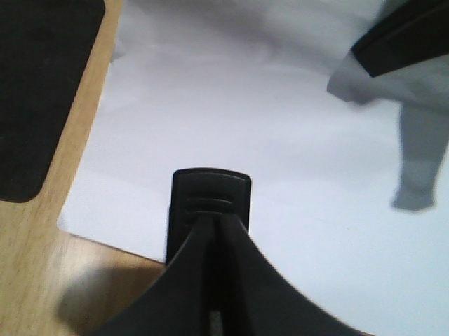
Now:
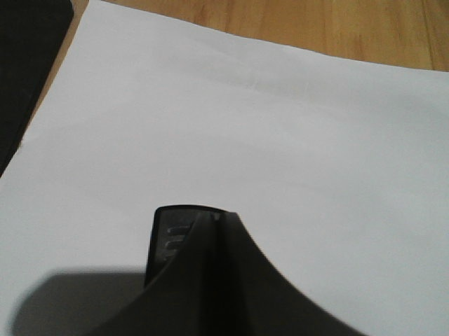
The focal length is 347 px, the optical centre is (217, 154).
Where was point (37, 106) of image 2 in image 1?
[79, 91]
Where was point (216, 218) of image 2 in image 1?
on the gripper
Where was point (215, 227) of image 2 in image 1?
on the gripper
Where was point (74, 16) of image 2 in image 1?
[106, 11]
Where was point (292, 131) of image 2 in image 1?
[297, 110]
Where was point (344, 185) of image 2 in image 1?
[343, 155]
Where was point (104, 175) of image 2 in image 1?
[136, 148]
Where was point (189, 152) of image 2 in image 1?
[207, 129]
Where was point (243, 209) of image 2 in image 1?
[254, 176]
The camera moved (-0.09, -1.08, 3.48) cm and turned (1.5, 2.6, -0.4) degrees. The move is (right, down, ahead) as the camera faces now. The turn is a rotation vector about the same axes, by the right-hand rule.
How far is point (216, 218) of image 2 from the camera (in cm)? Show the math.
Same point in image 1: it moves with the camera, so can't triangulate
Depth ~ 11.4 cm
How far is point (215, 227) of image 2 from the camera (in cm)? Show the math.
Same point in image 1: it moves with the camera, so can't triangulate
Depth ~ 10.5 cm
